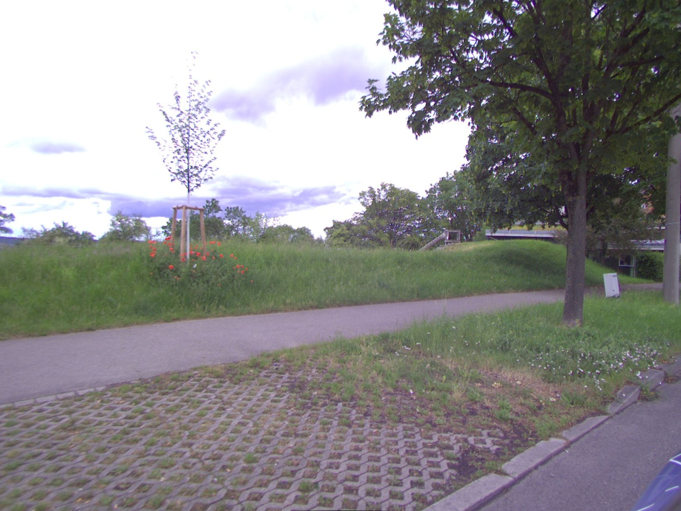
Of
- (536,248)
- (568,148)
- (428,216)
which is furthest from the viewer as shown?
(428,216)

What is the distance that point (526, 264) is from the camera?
20.6 m

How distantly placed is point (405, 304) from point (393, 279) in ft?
6.88

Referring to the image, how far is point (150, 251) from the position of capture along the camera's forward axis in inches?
364

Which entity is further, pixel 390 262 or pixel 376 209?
pixel 376 209

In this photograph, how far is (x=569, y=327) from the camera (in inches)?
293

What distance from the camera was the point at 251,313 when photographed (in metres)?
8.49

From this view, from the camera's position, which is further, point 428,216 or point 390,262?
point 428,216

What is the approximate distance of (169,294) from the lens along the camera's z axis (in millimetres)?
8274

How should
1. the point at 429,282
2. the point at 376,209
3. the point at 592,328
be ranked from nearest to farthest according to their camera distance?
the point at 592,328, the point at 429,282, the point at 376,209

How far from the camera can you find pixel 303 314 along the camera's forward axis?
28.8 feet

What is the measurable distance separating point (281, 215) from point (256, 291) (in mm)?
53082

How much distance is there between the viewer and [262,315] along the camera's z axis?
8.37 metres

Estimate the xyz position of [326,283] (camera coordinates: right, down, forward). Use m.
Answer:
(-0.37, 0.70, 11.06)

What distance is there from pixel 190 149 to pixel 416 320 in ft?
20.0

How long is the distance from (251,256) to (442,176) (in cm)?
6574

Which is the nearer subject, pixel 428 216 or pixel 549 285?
pixel 549 285

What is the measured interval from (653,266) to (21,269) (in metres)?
32.7

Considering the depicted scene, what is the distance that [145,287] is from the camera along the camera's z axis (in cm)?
853

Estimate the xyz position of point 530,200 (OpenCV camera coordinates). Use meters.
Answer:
(9.51, -2.64, 21.04)

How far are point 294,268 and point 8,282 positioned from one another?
609 centimetres

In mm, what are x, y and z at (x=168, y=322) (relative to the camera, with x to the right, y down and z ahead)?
(-2964, 1104, 7323)

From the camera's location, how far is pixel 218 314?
26.7 ft
